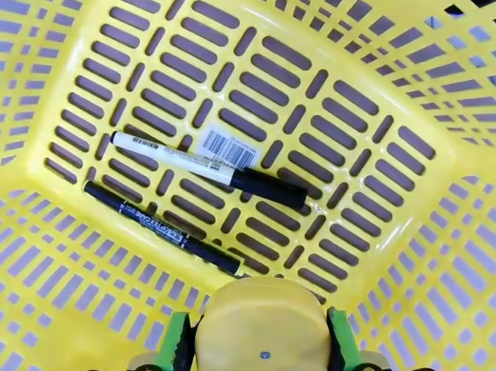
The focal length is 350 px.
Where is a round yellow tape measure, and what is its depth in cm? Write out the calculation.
Position in the image: (260, 338)
Edges: (196, 331), (328, 335)
Span in the image = √((328 − 196)² + (335 − 331)²) = 132 px
Real span ≈ 4.9 cm
Depth = focal length × real span ÷ span in the image = 350 × 4.9 ÷ 132 = 13.0 cm
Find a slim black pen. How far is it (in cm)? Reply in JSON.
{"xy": [160, 225], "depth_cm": 23.8}
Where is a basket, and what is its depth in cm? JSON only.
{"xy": [445, 205], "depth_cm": 20.9}
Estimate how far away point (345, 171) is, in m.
0.227
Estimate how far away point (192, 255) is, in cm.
25.5
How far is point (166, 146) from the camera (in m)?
0.227
